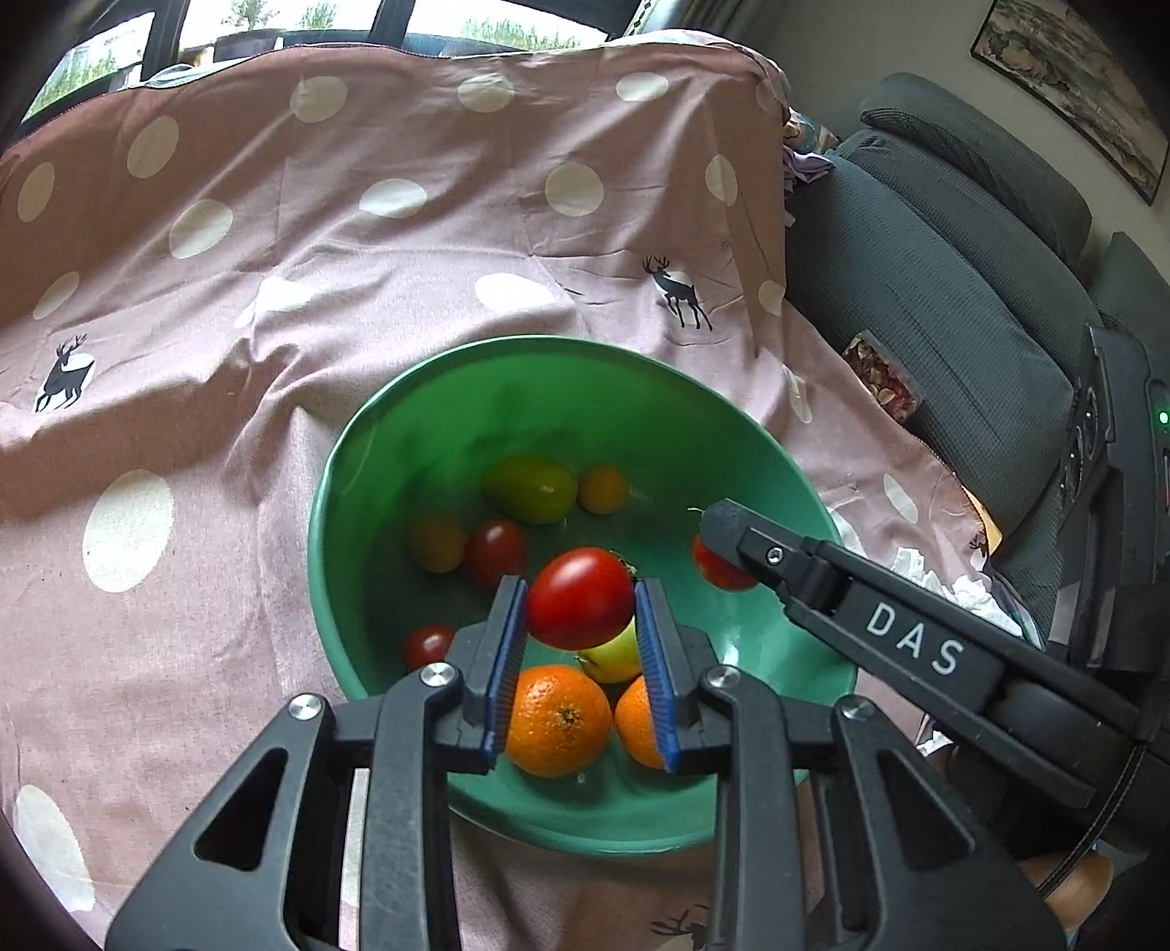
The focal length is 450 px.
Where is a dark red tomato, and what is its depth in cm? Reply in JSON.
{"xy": [496, 551], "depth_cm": 18.1}
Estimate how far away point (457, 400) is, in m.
0.183
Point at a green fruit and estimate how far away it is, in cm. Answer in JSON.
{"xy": [529, 487], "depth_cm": 20.6}
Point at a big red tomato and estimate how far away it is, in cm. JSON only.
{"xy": [580, 598], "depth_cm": 10.9}
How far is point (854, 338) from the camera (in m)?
0.479
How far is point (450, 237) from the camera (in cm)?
36.4
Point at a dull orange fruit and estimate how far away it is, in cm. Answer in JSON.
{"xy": [437, 542], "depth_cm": 17.8}
